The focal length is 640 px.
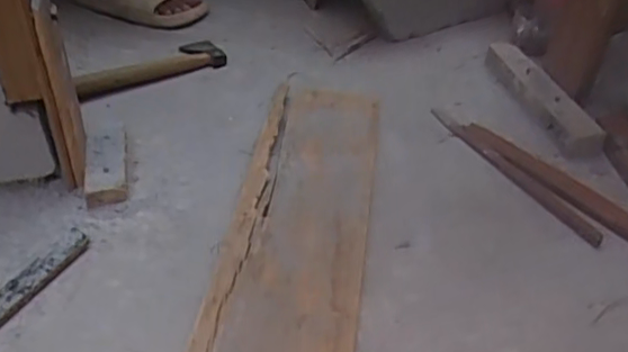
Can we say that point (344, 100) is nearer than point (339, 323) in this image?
No

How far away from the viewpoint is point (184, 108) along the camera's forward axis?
1018mm

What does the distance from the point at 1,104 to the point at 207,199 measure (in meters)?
0.276

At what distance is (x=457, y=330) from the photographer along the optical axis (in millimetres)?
716

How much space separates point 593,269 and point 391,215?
25.6 cm

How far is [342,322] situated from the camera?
0.696 metres

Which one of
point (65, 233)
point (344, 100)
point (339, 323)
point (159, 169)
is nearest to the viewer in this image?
point (339, 323)

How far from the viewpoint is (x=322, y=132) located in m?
0.944

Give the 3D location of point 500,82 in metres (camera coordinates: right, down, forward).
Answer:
(0.307, -0.154, 1.044)

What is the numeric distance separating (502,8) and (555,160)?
1.380ft

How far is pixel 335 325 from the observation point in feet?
2.267

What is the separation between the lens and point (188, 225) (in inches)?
32.36

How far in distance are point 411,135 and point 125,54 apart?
1.841 ft

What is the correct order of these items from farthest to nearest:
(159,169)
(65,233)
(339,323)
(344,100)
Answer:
1. (344,100)
2. (159,169)
3. (65,233)
4. (339,323)

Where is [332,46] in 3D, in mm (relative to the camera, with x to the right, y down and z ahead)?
(33, -231, 1131)

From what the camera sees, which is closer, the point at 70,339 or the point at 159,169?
the point at 70,339

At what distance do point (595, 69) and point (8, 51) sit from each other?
0.800 metres

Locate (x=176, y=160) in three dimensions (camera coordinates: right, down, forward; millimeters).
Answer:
(-198, -23, 916)

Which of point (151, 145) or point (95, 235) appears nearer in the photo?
point (95, 235)

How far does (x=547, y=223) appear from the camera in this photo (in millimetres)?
840

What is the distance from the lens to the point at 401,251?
788 millimetres

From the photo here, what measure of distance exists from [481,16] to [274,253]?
712 mm

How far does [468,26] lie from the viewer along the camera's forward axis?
47.78 inches
